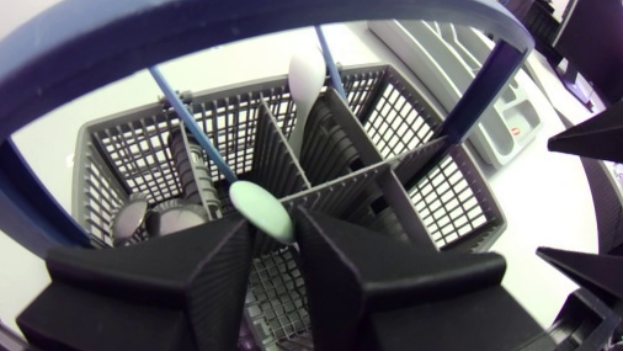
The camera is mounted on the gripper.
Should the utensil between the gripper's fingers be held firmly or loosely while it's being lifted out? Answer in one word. Firmly
What depth would a depth sensor at the camera report for point [509, 159]? 324 mm
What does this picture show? A gripper with dark fingers is reaching a pale green utensil end in a gray mesh basket with a blue handle, with a gray tray on the white surface behind it.
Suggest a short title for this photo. Gripper at a cutlery basket
farther from camera: point [209, 69] or the light green utensil located at [262, 211]? point [209, 69]
